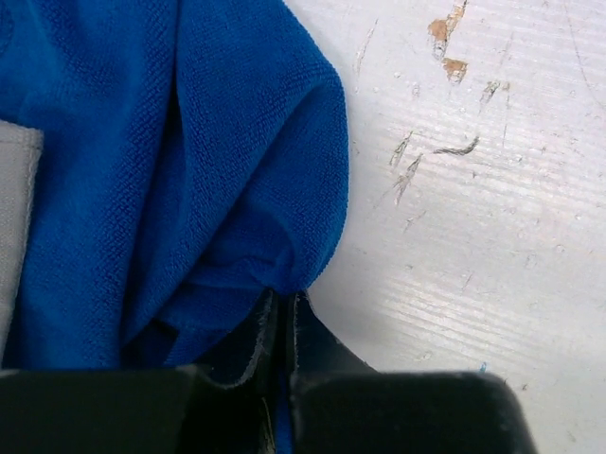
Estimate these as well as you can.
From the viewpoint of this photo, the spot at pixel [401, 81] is thirteen centimetres away.
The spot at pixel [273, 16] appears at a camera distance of twelve centimetres.
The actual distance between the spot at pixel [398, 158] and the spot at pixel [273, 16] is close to seven centimetres.
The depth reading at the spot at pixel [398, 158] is fourteen centimetres.
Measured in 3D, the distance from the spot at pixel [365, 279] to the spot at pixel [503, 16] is eleven centimetres.
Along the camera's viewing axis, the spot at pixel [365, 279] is fifteen centimetres out.
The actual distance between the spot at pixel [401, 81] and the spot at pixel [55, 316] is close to fourteen centimetres.
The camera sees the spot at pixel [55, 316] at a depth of twelve centimetres.
